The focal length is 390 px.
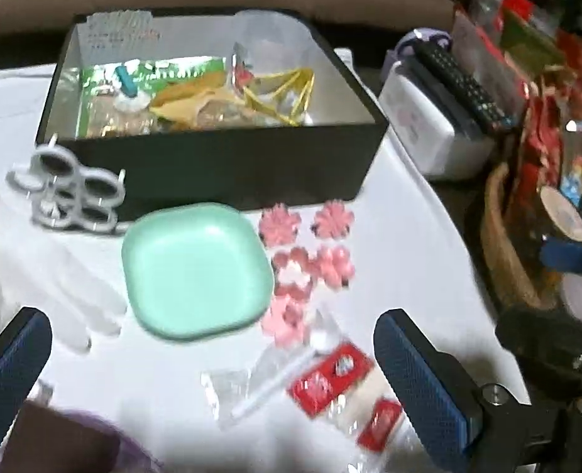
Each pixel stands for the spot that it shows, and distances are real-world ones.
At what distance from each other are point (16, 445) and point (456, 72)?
601 millimetres

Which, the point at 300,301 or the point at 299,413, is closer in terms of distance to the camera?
the point at 299,413

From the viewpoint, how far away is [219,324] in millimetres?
317

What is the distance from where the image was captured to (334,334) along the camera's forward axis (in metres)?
0.324

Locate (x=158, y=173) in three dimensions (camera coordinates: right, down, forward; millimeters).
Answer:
(-115, -55, 322)

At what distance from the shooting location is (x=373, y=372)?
12.76 inches

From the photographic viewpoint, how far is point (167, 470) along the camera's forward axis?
24.6 centimetres

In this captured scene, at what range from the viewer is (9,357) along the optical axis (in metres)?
0.072

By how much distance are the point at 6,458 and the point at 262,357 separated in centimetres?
21.9

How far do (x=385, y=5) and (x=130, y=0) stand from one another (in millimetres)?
783

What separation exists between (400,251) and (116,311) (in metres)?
0.300

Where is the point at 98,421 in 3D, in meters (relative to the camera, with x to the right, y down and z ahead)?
(-0.140, 0.149, 0.251)

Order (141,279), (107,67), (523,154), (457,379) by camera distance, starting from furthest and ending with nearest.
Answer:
(107,67), (523,154), (141,279), (457,379)

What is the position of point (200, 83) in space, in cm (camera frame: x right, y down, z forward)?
(-11.6, -20.4, 47.7)

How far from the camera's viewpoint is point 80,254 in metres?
0.332

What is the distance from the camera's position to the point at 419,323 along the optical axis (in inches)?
14.70

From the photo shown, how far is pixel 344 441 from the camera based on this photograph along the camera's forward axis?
0.290 m

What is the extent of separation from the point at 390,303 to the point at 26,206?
0.395 metres

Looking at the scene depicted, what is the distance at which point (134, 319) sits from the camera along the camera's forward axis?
311mm

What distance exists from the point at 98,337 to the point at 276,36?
476mm

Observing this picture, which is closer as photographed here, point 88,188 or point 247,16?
point 88,188

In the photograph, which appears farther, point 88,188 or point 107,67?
point 107,67

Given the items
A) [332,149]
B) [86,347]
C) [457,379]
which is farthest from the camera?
[332,149]
